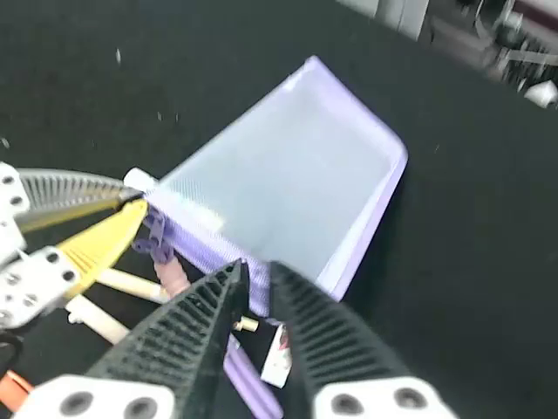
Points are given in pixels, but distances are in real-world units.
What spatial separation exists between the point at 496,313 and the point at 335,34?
27.8 centimetres

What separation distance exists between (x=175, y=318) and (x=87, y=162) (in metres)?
0.26

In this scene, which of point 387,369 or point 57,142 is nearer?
point 387,369

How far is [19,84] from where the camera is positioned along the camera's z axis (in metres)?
0.34

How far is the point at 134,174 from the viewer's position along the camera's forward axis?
30.8cm

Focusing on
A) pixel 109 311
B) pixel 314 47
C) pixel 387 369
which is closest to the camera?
pixel 387 369

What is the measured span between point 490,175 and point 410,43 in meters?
0.15

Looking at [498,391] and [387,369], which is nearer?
[387,369]

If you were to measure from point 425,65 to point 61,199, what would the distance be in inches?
12.89

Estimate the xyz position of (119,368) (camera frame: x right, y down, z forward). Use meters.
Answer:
(-0.032, 0.034, 0.082)

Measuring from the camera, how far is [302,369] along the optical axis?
8.5 centimetres

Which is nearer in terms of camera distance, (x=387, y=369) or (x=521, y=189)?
(x=387, y=369)

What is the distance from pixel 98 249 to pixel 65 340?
119mm

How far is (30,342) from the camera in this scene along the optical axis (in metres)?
0.27

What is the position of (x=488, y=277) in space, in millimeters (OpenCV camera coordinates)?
(167, 55, 307)

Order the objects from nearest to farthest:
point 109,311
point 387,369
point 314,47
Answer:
point 387,369 < point 109,311 < point 314,47

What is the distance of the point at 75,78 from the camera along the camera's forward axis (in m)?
0.34

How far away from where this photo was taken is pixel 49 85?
338 millimetres

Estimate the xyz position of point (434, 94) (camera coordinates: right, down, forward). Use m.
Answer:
(0.147, -0.101, 0.361)

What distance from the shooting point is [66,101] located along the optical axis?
334 millimetres

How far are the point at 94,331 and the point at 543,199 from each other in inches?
14.42

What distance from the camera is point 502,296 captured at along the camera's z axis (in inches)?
11.94

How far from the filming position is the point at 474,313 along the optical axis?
297 mm
